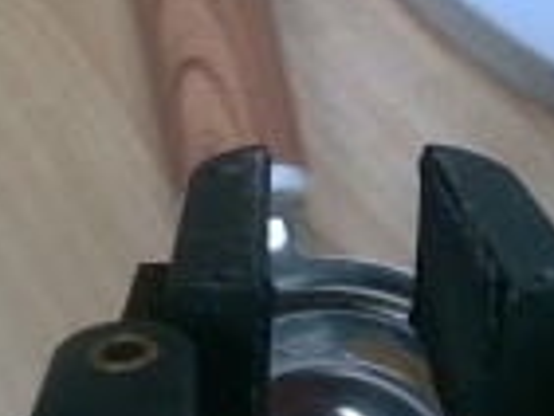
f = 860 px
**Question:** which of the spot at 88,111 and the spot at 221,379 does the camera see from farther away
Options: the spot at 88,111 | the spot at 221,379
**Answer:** the spot at 88,111

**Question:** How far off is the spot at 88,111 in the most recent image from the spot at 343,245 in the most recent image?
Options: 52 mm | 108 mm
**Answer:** 52 mm

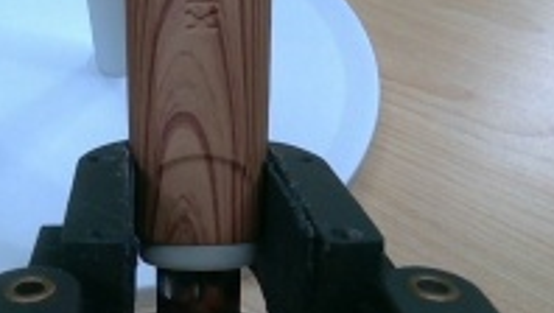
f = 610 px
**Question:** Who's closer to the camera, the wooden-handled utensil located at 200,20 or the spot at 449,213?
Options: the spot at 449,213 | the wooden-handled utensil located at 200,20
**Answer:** the wooden-handled utensil located at 200,20

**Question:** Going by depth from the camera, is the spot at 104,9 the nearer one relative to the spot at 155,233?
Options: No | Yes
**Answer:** No

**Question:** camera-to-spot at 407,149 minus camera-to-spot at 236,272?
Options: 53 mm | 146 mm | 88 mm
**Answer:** 146 mm

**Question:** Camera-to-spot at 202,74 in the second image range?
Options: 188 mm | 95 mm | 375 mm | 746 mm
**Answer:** 95 mm

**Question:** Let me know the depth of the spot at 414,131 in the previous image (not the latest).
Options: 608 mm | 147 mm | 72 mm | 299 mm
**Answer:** 147 mm

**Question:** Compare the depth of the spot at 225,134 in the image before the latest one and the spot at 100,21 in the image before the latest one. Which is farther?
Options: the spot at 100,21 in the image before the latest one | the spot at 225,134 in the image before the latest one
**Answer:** the spot at 100,21 in the image before the latest one

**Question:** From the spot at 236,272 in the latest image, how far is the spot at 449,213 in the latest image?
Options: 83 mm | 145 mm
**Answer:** 145 mm

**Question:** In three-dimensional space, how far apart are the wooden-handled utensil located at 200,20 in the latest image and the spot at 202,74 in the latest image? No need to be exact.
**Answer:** 8 mm

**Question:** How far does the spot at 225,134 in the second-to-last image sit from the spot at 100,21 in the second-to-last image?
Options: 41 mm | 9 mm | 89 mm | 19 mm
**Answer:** 41 mm

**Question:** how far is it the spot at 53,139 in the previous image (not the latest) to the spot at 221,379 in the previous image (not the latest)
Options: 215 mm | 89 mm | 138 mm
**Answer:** 89 mm

